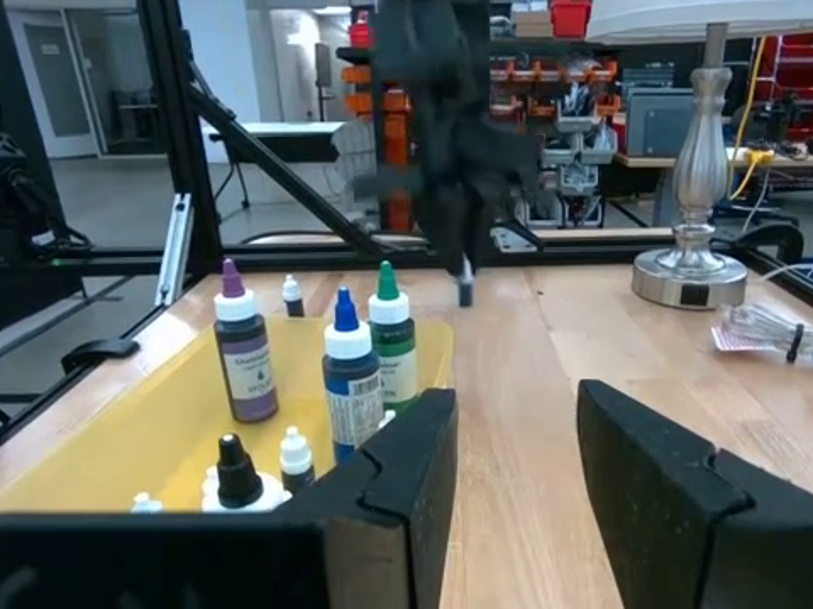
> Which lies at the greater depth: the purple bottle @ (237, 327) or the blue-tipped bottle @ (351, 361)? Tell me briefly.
The farther one is the purple bottle.
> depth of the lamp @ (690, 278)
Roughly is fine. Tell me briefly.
0.59 metres or so.
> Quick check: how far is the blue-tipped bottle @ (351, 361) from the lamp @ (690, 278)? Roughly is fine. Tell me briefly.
Close to 0.42 metres.
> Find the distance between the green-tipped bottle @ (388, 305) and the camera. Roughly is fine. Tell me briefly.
Around 0.36 metres.
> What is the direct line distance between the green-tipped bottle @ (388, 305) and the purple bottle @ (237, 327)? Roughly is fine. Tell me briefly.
It comes to 0.11 metres.
